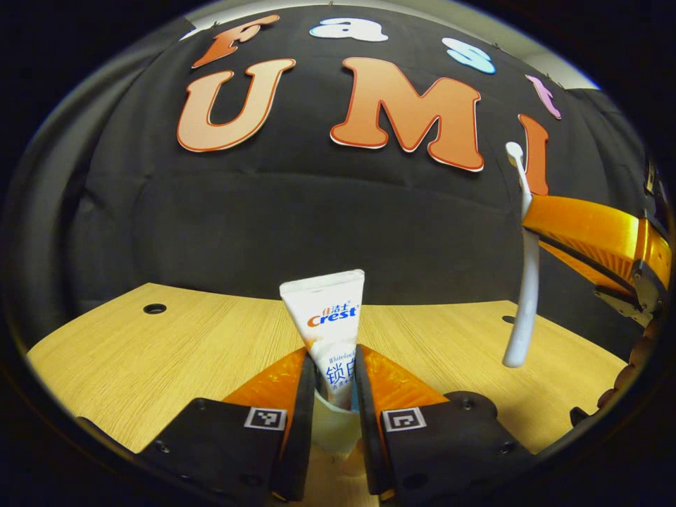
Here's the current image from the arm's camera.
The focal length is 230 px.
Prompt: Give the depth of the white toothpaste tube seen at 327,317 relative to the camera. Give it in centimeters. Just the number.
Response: 11.0

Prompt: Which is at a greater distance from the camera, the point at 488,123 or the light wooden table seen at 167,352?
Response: point at 488,123

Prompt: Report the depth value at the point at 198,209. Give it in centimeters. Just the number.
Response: 47.6

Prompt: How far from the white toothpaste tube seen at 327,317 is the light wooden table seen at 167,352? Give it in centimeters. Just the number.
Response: 35.1

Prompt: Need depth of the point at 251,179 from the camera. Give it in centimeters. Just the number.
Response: 47.1

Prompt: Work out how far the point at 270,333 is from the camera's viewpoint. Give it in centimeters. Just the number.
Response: 40.0

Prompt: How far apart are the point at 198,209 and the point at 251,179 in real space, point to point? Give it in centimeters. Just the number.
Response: 16.2

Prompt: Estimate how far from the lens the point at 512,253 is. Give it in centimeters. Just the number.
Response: 57.1

